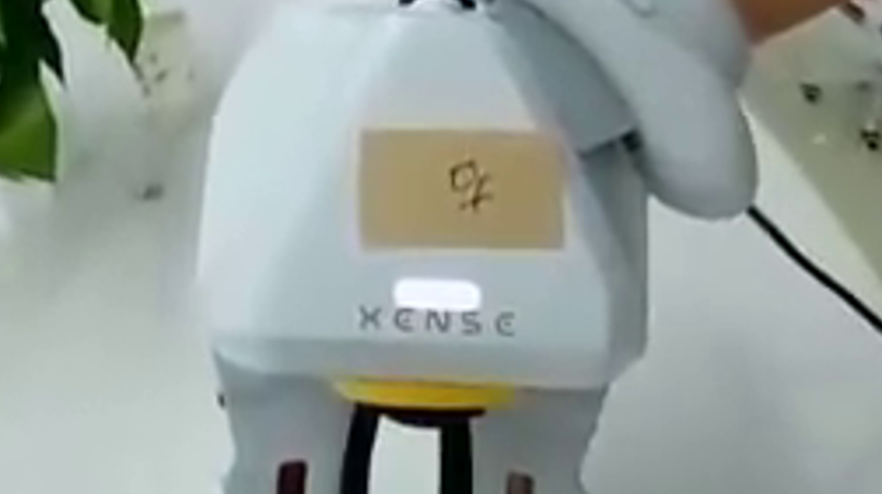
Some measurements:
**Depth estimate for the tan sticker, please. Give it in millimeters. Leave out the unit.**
92

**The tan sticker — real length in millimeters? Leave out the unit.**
26

